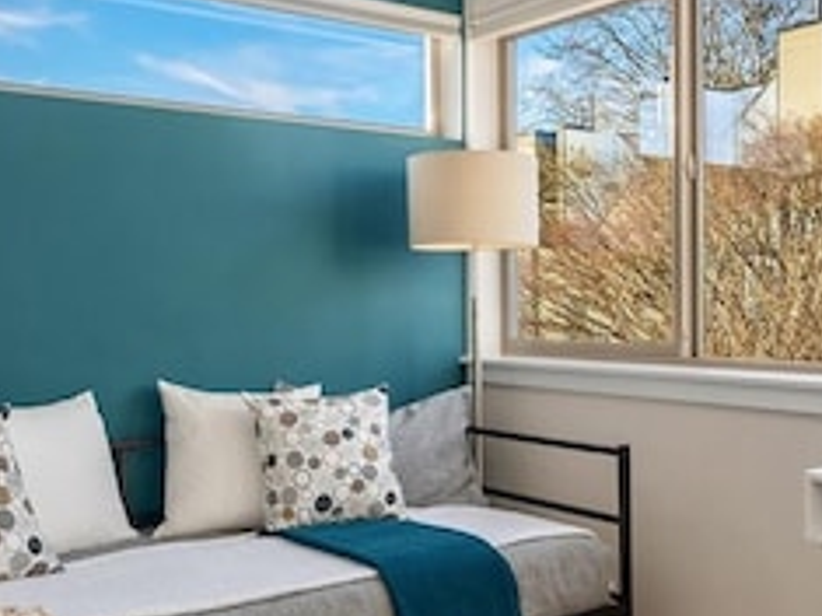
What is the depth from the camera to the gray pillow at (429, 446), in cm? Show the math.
Edge pixels: (434, 394), (434, 505)
True size across the line of sight ≈ 35.4 cm
Apparent size = 505 - 394 = 111 px
Focal length ≈ 1140 px
Distance from the camera = focal length · true size / apparent size = 1140 · 35.4 / 111 = 363.6 cm
